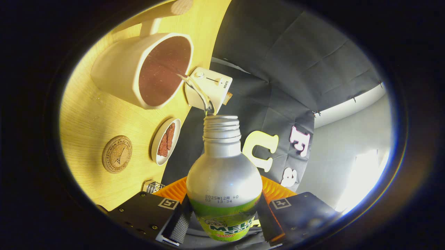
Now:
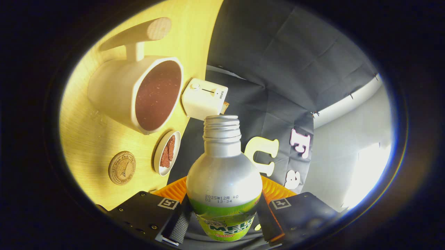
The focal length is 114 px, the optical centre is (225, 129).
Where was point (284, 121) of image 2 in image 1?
[285, 118]
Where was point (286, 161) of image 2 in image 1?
[284, 158]
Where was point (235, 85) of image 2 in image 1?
[238, 78]
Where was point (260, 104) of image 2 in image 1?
[262, 99]
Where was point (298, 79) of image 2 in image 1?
[302, 77]
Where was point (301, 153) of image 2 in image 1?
[299, 151]
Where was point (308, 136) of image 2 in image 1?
[307, 135]
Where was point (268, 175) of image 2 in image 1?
[266, 171]
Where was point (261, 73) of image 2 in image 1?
[266, 68]
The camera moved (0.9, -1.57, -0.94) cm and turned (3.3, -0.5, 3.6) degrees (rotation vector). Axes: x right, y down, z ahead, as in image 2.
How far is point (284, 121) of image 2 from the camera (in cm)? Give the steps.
Same point in image 1: (285, 118)
Lens distortion: too large to triangulate
Depth by eye ~ 92.7 cm
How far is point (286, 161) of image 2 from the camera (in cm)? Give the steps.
Same point in image 1: (284, 158)
Lens distortion: too large to triangulate
Depth by eye ~ 83.1 cm
